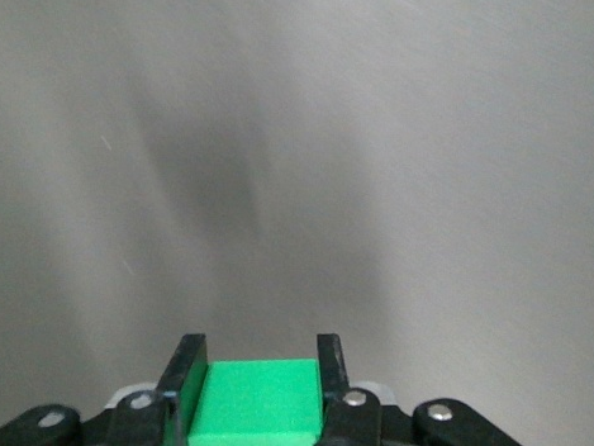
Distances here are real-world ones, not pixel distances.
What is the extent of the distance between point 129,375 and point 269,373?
14.2 centimetres

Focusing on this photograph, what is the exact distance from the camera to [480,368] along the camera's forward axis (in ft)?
0.785

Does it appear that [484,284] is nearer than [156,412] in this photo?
No

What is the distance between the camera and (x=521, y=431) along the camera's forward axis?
24.8 cm

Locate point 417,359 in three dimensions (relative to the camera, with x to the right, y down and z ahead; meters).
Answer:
(0.058, 0.065, 0.240)

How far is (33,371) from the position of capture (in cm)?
25.7

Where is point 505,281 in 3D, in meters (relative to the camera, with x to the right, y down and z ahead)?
(0.096, 0.027, 0.226)

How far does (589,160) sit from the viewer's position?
208 mm

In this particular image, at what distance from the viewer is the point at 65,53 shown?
0.210m

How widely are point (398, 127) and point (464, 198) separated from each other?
0.043 meters

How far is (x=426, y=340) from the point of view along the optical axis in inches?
9.33

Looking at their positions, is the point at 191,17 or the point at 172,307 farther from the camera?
the point at 172,307

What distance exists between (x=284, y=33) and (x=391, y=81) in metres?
0.050

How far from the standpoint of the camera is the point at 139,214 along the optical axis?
8.99 inches

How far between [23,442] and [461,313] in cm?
18.6

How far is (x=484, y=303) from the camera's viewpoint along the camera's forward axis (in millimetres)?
230

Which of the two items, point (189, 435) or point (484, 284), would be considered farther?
point (484, 284)

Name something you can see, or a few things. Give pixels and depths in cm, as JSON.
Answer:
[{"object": "green cube", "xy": [253, 422], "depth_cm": 12.2}]
